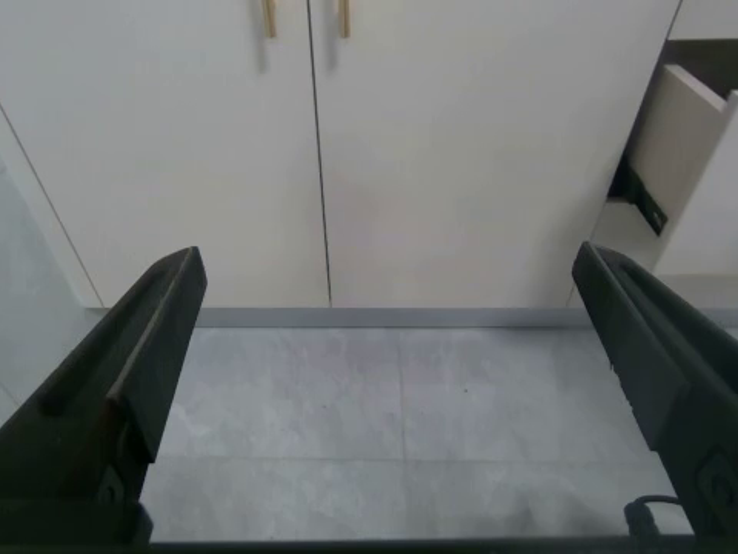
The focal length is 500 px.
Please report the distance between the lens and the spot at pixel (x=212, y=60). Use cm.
60.1 cm
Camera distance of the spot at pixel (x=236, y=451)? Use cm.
82.6 cm
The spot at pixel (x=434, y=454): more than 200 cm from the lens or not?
no
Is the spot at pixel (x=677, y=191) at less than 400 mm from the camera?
no
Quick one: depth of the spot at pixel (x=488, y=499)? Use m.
0.769 m
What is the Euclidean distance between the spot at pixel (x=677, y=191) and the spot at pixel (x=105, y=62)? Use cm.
71.6 cm
